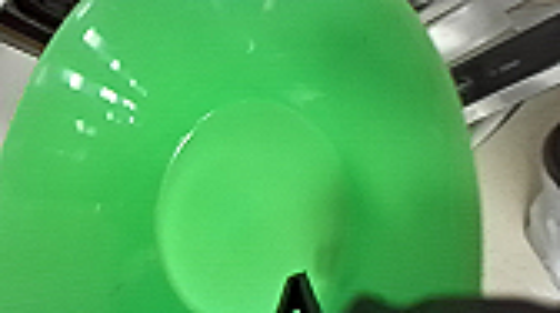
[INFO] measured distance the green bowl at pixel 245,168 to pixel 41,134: 0.126 metres
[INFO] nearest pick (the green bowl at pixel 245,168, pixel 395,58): Pixel 395,58
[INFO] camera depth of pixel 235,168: 0.199 metres
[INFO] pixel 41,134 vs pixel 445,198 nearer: Pixel 445,198
